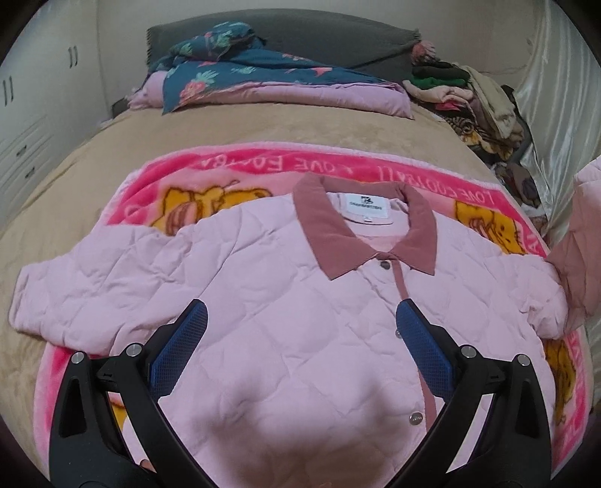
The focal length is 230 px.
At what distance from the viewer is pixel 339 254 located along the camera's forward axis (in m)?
0.282

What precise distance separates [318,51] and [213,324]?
5.856ft

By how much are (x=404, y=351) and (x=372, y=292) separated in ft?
0.257

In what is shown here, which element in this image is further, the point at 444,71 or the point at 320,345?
the point at 444,71

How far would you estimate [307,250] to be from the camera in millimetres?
287

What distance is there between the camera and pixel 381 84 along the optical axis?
91.7 cm

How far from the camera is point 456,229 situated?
1.094ft

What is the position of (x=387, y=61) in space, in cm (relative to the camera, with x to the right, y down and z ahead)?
(65.6, -133.9, 126.3)

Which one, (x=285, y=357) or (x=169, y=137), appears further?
(x=169, y=137)

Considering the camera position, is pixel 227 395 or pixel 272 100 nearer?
pixel 227 395

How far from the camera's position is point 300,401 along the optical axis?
171 millimetres

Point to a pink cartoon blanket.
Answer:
[240,169]

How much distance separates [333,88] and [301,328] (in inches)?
40.55

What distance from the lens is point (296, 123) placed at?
27.91 inches

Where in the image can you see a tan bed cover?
[93,158]

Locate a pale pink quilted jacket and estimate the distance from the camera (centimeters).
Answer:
[285,300], 24.1 centimeters

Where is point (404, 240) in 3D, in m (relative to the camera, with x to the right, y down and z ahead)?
(0.149, 0.002, 0.307)

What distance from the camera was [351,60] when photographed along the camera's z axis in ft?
4.225

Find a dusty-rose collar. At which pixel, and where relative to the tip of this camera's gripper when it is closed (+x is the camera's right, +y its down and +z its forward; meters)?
(326, 233), offset (0.035, -0.042, 0.168)

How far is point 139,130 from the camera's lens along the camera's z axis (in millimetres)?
717

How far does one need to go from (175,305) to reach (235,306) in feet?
0.216
